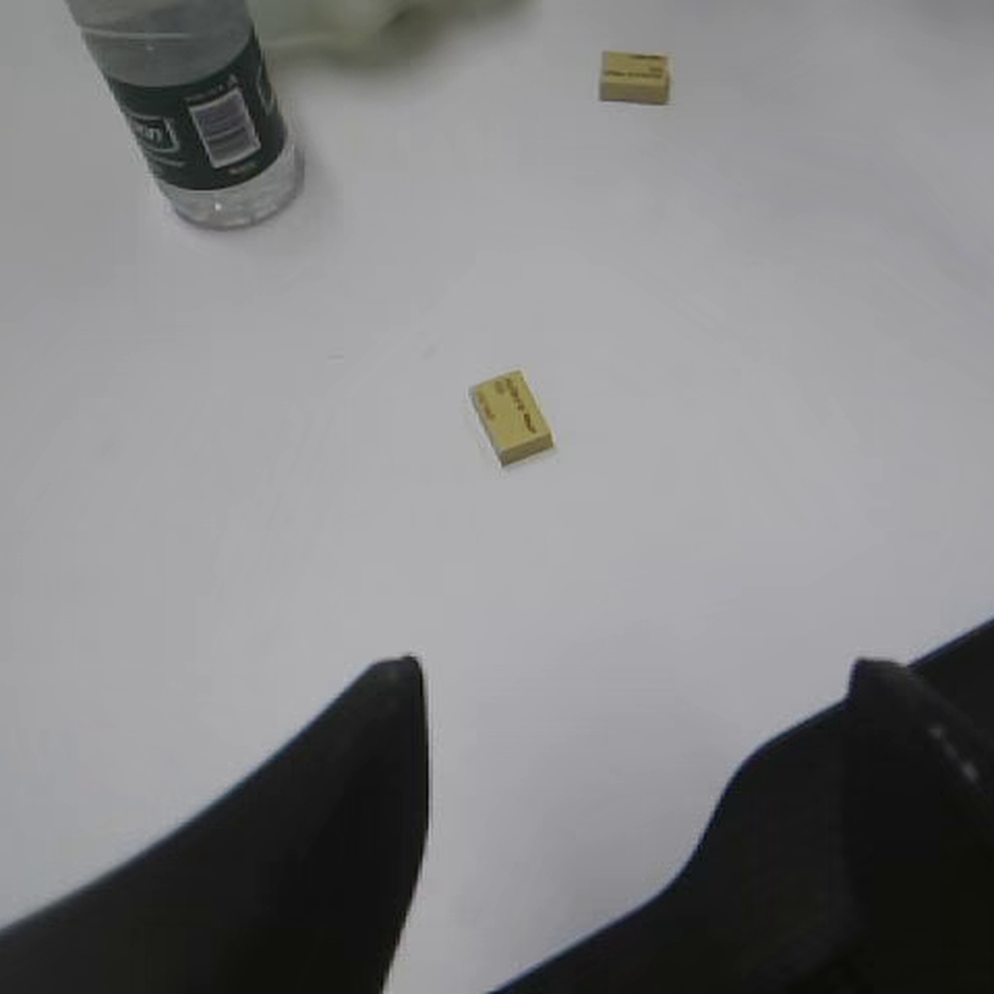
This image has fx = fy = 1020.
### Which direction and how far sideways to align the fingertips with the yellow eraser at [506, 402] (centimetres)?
4.3 centimetres left to line up with the yellow eraser at [506, 402].

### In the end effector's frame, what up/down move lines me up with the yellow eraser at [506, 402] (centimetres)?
The gripper's vertical error to the yellow eraser at [506, 402], expressed in its own frame, is 4.5 centimetres down.

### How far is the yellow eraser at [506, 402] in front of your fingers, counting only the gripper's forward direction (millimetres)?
266 millimetres more.

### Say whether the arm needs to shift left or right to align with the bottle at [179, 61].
The answer is left.

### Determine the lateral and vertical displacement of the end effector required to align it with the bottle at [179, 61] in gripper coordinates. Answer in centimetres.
To line the gripper up with the bottle at [179, 61] in its own frame, it should move 15.9 centimetres left and 7.4 centimetres up.

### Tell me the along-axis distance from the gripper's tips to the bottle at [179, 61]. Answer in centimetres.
The bottle at [179, 61]: 29.5 centimetres.

